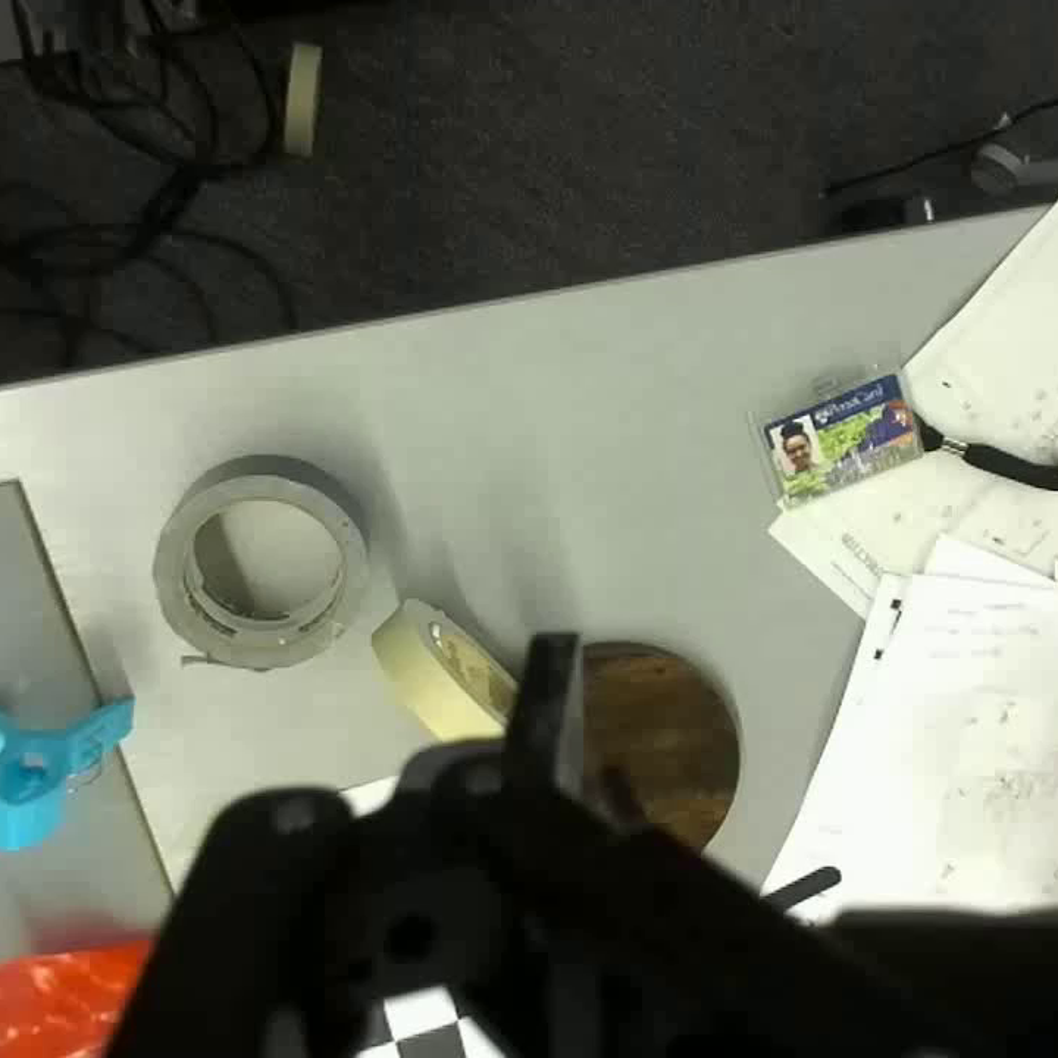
**If this photo were mirrored horizontally, would the blue clamp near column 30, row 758 appear to the right or left of the card near column 847, row 438?
[A] left [B] right**
[B] right

**Using only one horizontal arrow key, which one, right or left, walks a crosshair from the blue clamp onto the card near column 847, row 438?
[A] left [B] right**
[B] right

**If a gradient fades the image to black at its bottom edge, which of the card near column 847, row 438 or the blue clamp would be dimmed more?
[A] the card [B] the blue clamp**
[B] the blue clamp

**If the photo is cropped starting at the lower edge, would the card near column 847, row 438 be removed before the blue clamp?
[A] yes [B] no**
[B] no

